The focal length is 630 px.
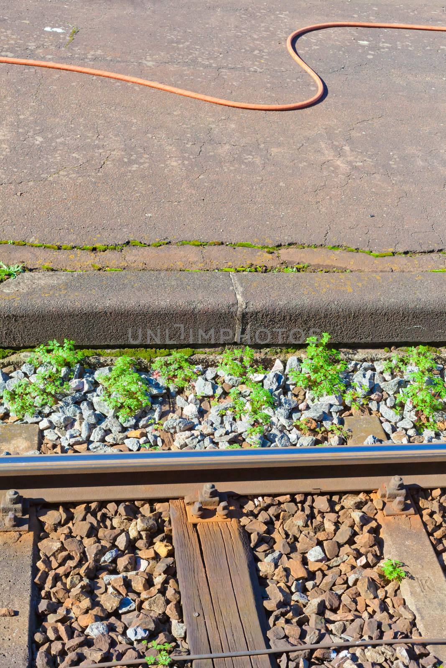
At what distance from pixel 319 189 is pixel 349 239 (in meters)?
0.77

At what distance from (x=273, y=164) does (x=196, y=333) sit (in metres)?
2.38

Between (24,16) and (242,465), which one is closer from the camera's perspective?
(242,465)

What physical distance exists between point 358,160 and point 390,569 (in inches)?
165

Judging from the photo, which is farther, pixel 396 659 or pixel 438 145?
pixel 438 145

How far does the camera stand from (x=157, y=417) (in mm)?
3559

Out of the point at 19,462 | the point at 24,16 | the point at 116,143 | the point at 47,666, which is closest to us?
the point at 47,666

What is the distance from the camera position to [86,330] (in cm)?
388

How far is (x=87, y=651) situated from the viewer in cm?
238

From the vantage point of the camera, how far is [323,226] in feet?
16.5

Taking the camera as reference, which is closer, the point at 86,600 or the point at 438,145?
the point at 86,600

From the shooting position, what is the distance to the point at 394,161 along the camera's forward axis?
237 inches

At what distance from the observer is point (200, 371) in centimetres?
391

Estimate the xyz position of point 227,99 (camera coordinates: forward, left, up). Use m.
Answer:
(6.67, -0.04, 2.48)

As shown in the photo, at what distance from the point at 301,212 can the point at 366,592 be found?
3221 mm

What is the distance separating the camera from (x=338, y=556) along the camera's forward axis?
2879 mm

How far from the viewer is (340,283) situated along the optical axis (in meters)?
4.21

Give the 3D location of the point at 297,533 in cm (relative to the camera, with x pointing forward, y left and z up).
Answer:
(293, -35, -93)

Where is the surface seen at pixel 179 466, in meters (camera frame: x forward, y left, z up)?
(2.98, 0.20, -0.63)

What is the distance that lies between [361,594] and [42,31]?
742 centimetres

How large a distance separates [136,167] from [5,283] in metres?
2.03

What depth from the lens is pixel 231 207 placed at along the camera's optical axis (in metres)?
5.12

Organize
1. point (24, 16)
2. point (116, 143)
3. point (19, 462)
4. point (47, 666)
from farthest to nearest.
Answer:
point (24, 16), point (116, 143), point (19, 462), point (47, 666)
